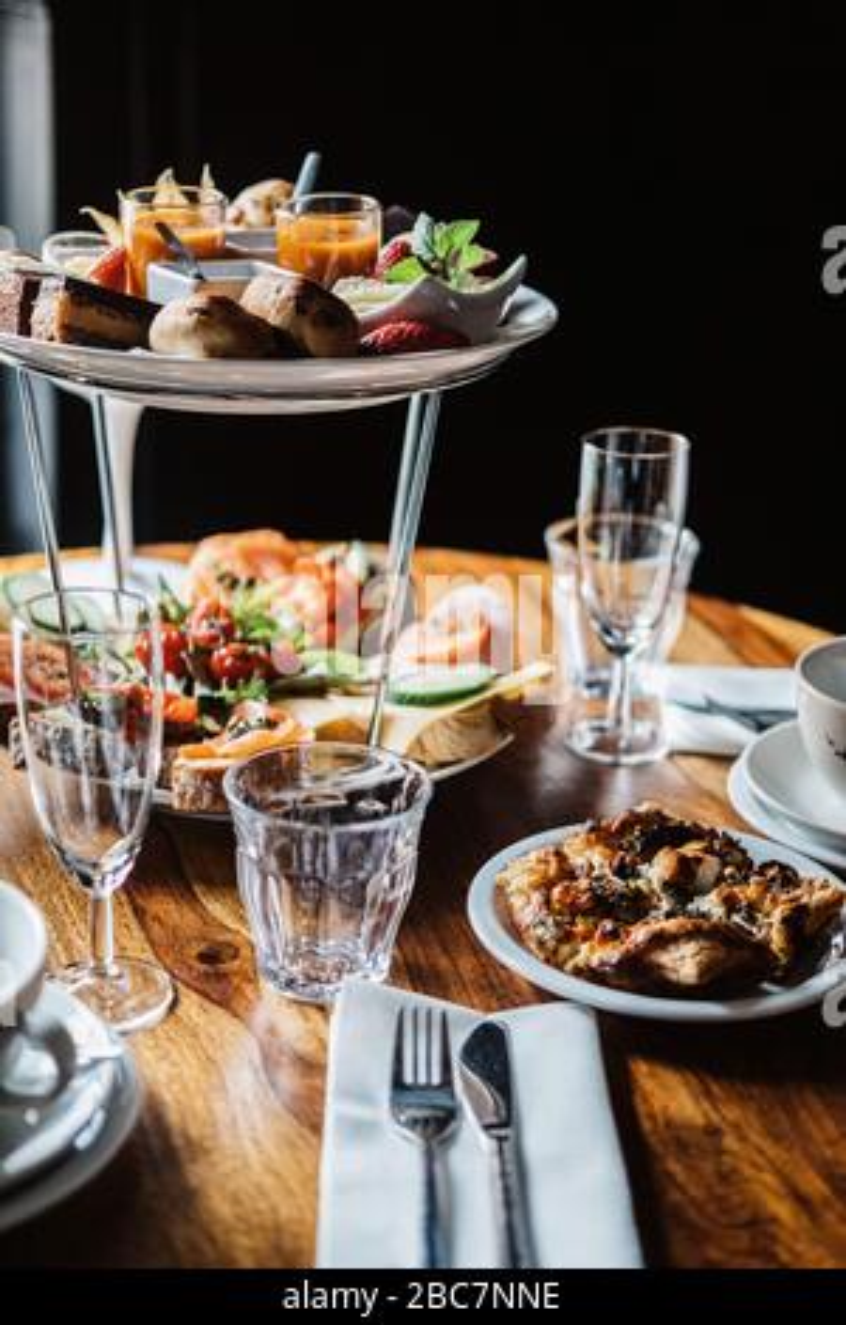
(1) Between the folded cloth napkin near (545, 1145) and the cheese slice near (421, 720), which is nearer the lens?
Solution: Should be the folded cloth napkin.
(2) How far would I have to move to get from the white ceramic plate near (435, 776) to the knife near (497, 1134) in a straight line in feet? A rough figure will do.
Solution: About 1 foot, straight-line.
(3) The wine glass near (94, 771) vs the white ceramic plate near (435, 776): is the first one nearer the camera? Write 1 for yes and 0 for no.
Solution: 1
